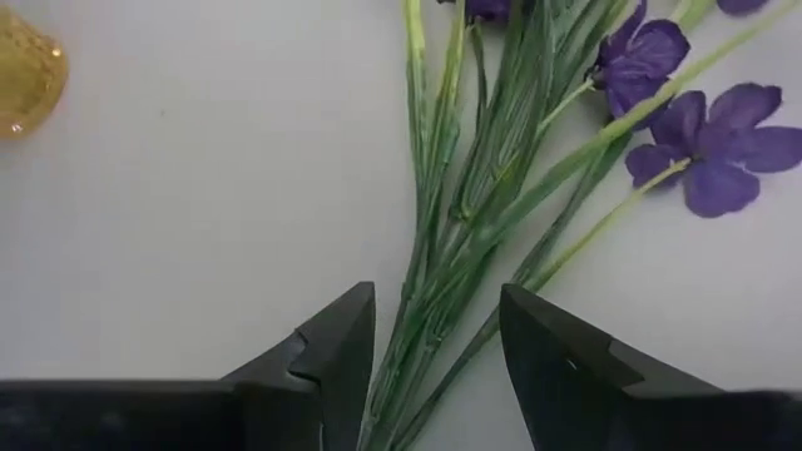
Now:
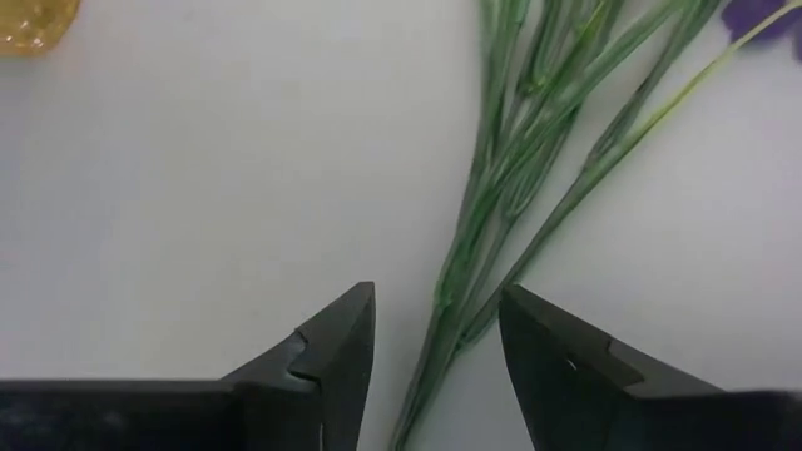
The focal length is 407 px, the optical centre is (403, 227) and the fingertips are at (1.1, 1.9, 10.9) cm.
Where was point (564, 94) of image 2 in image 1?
[483, 235]
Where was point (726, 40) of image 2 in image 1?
[629, 185]
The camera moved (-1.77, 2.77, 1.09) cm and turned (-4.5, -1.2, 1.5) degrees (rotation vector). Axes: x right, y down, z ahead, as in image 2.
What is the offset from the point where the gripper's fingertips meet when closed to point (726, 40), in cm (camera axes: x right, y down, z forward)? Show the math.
Match in image 1: (629, 185)
Lens distortion: small
Without the rotation = (629, 185) rotated by (4.5, 1.2, -1.5) degrees = (641, 145)
Disparity in y = 145 − 40 = 105 px
Pixels from centre = 145 − 227 = -82 px
Depth = (focal length × move down − pixels from centre × move ahead) ÷ disparity = (407 × 2.77 − (-82) × 1.09) ÷ 105 = (1127.39 − (-89.38)) ÷ 105 = 1216.77 ÷ 105 = 11.6 cm
Right of the camera ≈ 9.4 cm
Down from the camera ≈ -5.4 cm
From the fingertips = (right, down, depth) − fingertips = (9.4, -5.4, 11.6) − (1.1, 1.9, 10.9) = (8.3, -7.3, 0.7) cm
Between the fingers? no
